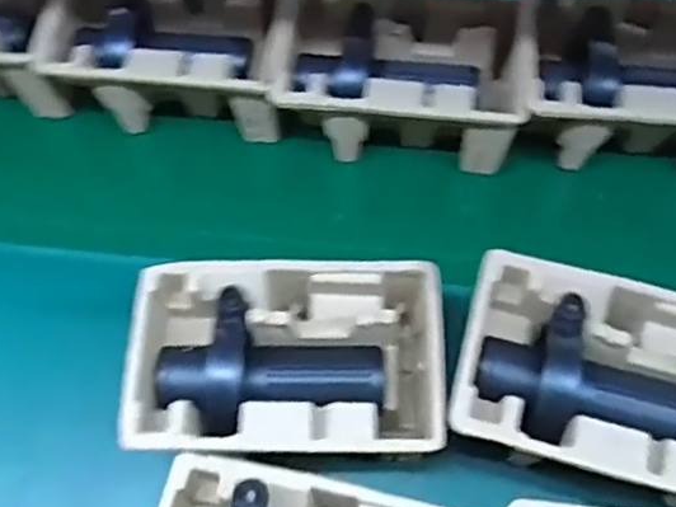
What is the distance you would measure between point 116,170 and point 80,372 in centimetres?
22.6

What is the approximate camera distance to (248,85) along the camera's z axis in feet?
2.207

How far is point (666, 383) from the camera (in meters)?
0.556

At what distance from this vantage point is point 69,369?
2.479ft

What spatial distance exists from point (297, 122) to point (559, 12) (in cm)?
27.2

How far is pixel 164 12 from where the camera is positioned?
726 mm

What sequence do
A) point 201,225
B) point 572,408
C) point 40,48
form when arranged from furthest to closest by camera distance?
1. point 201,225
2. point 40,48
3. point 572,408

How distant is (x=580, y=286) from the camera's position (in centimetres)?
56.6

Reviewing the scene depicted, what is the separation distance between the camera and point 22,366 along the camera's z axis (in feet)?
2.465

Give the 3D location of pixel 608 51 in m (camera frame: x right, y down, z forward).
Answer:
(0.239, -0.179, 0.661)

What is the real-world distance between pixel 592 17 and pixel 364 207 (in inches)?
11.22

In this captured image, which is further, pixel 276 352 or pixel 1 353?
pixel 1 353

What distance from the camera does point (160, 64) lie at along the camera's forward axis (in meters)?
0.677

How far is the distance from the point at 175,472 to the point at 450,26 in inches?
18.16

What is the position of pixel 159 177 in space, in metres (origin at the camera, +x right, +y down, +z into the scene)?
(-0.197, -0.084, 0.833)

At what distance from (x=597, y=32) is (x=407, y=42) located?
17.5 cm

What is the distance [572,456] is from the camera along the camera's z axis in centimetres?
51.4

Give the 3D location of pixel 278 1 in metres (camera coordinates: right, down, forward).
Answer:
(-0.055, -0.236, 0.704)

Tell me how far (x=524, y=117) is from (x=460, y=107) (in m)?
0.055

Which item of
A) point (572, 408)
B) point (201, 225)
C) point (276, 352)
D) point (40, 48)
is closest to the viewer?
point (572, 408)

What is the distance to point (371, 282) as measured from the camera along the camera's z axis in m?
0.576

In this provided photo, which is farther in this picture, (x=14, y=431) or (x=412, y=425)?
(x=14, y=431)
